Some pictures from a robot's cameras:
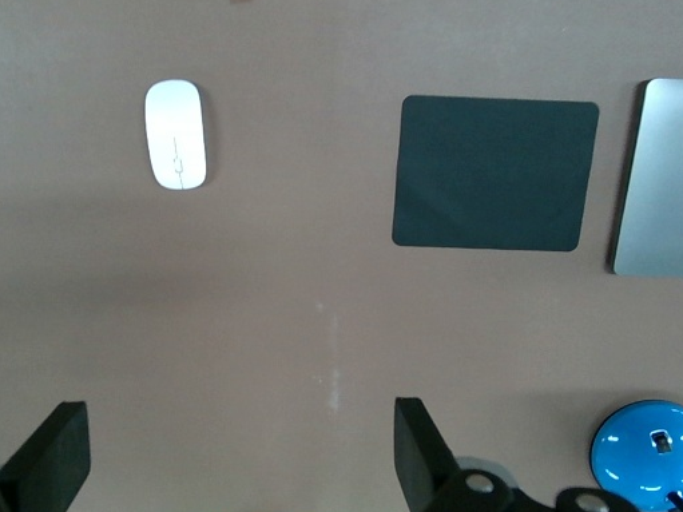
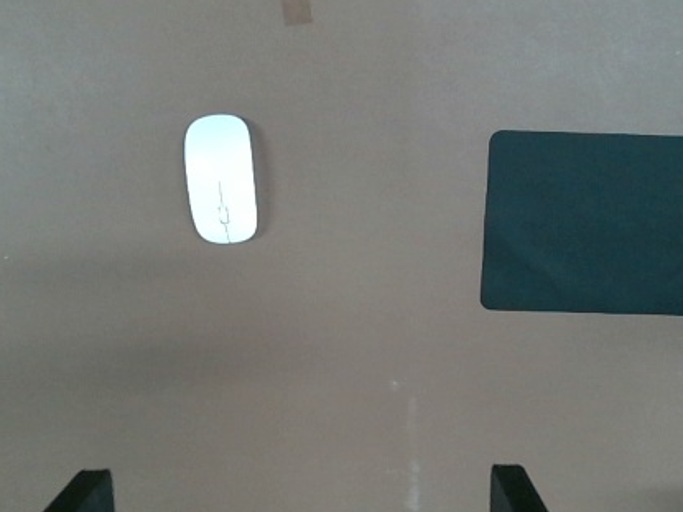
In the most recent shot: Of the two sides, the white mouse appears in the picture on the left.
